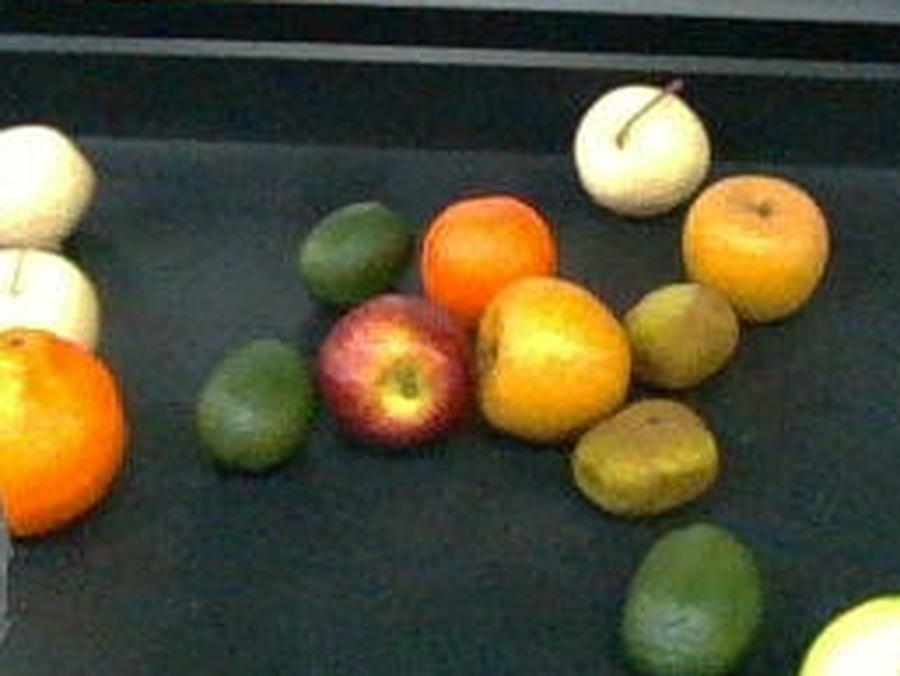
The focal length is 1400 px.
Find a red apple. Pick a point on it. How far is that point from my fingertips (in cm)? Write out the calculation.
Where the fingertips would meet: pixel (558, 537), depth ≈ 10.0 cm
Red apple: pixel (386, 369), depth ≈ 71.2 cm
Ahead = object depth − fingertip depth = 71.2 − 10.0 = 61.2 cm
Right of the fingertips ≈ -3.9 cm
Down from the fingertips ≈ 5.2 cm
Total distance = √(ahead² + right² + down²) = √(61.2² + (-3.9)² + 5.2²) = 61.5 cm
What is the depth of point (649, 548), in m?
0.680
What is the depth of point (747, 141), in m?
1.014
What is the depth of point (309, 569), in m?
0.670
